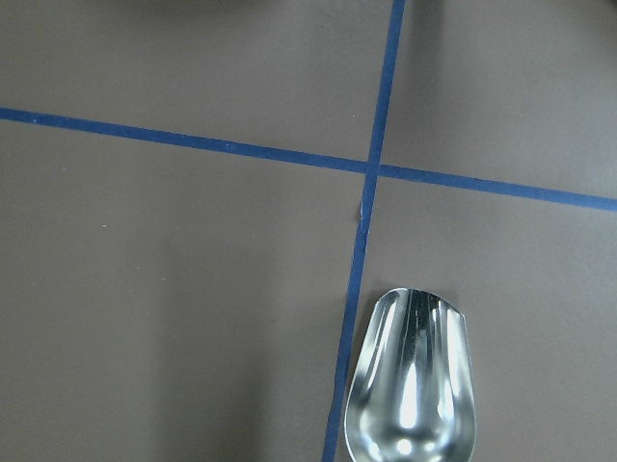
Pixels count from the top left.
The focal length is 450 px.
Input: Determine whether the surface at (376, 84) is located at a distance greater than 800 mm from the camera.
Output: Nope
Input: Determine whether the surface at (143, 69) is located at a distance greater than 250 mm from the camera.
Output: Yep
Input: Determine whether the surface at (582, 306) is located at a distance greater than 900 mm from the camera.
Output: Nope
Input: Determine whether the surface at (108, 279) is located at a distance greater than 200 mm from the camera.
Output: Yep
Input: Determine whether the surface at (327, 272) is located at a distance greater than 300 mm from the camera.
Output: Yep
